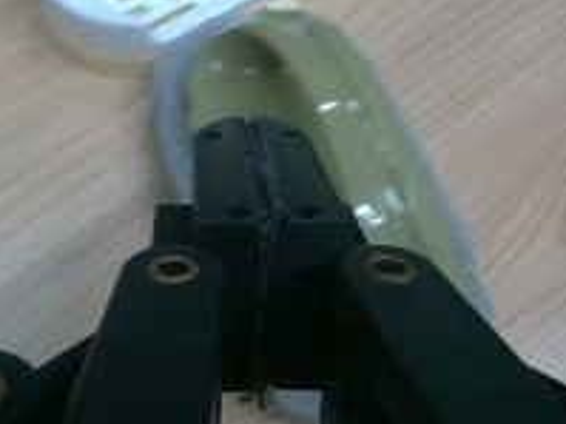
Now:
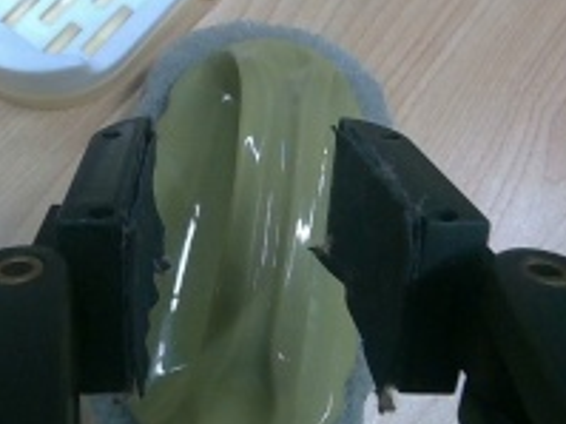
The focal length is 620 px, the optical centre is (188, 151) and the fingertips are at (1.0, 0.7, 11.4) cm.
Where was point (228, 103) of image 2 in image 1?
[254, 75]
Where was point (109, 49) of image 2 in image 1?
[169, 28]
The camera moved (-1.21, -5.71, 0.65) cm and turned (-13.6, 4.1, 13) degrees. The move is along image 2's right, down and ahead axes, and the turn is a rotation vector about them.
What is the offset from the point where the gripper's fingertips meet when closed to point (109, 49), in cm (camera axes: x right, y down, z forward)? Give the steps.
Match in image 1: (169, 28)
Lens distortion: small
Without the rotation = (169, 28) rotated by (13.6, -4.1, -13) degrees = (74, -122)
Disparity in y = -122 − 49 = -171 px
Pixels from centre = -122 − 151 = -273 px
Depth = (focal length × move down − pixels from centre × move ahead) ÷ disparity = (620 × (-5.71) − (-273) × 0.65) ÷ (-171) = (-3540.2 − (-177.45)) ÷ (-171) = -3362.75 ÷ (-171) = 19.7 cm
Right of the camera = (x − centre x) × depth ÷ focal length = (109 − 188) × 19.7 ÷ 620 = -2.5 cm
Down from the camera = (y − centre y) × depth ÷ focal length = (49 − 151) × 19.7 ÷ 620 = -3.2 cm
From the fingertips = (right, down, depth) − fingertips = (-2.5, -3.2, 19.7) − (1.0, 0.7, 11.4) = (-3.5, -3.9, 8.3) cm
If I closed now, would that point be between the fingertips? no
